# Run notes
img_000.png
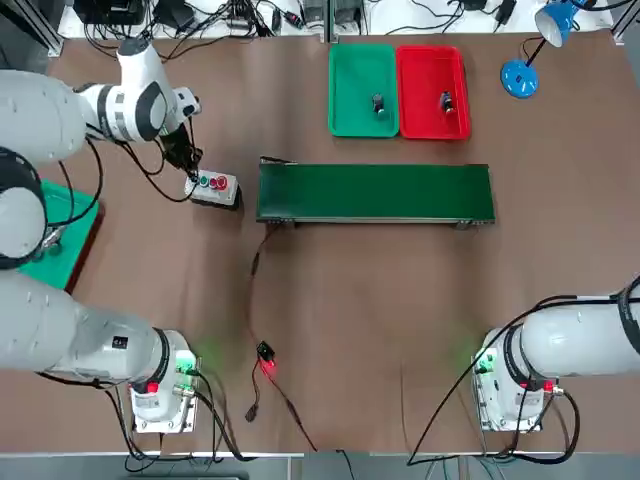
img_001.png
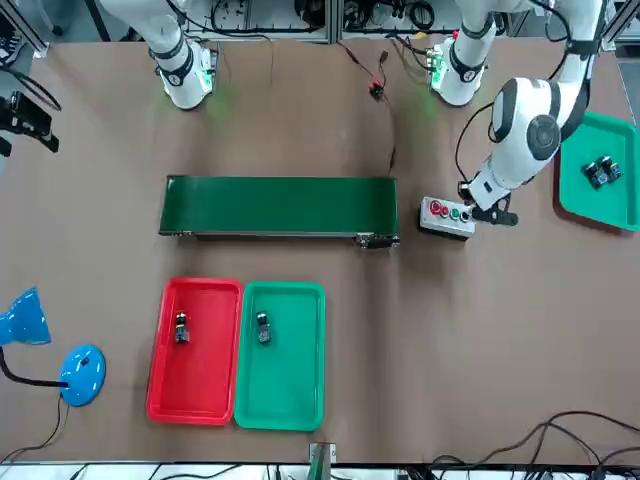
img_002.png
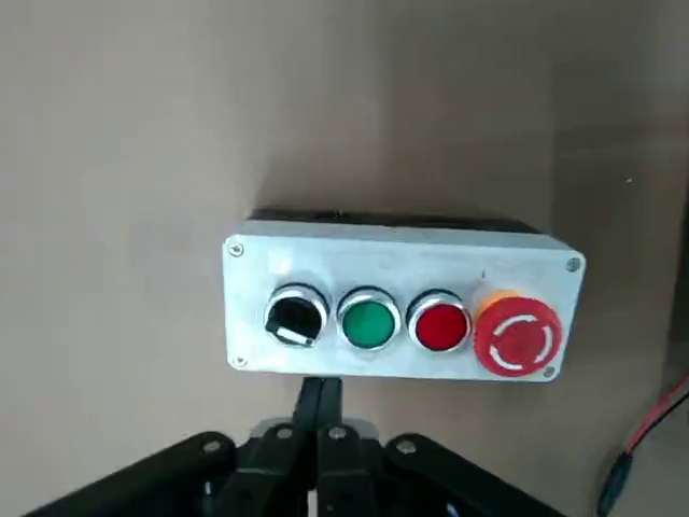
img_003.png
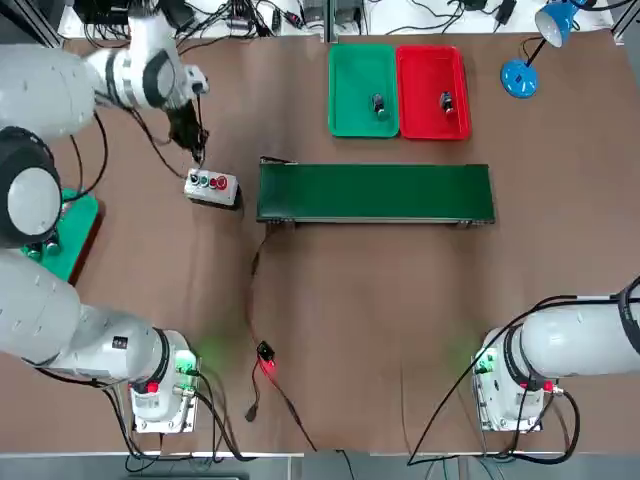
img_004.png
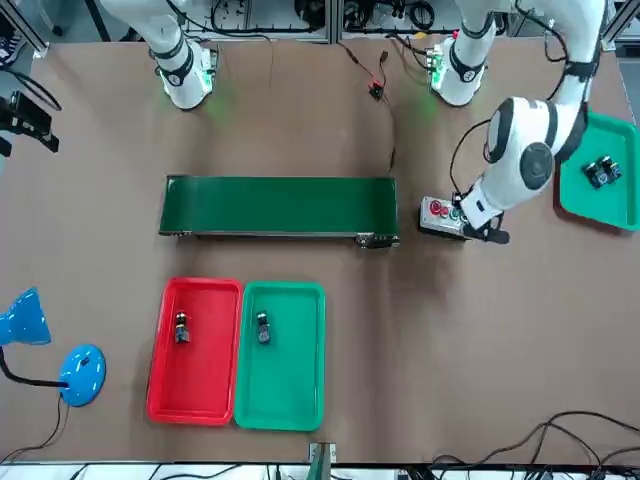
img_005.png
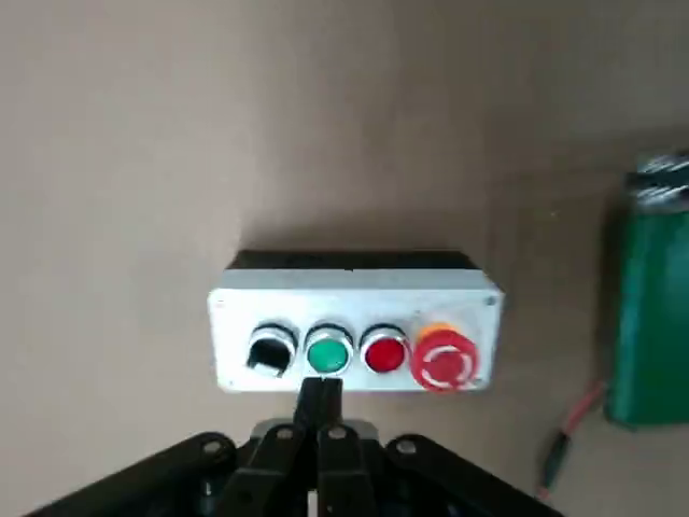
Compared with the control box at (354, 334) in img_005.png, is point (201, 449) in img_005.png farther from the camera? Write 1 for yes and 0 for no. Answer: 0
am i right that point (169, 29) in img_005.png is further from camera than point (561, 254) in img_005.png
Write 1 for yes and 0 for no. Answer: 0
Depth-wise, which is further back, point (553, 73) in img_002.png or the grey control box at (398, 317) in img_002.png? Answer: Point (553, 73) in img_002.png
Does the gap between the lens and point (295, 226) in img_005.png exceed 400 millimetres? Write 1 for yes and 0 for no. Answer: 0
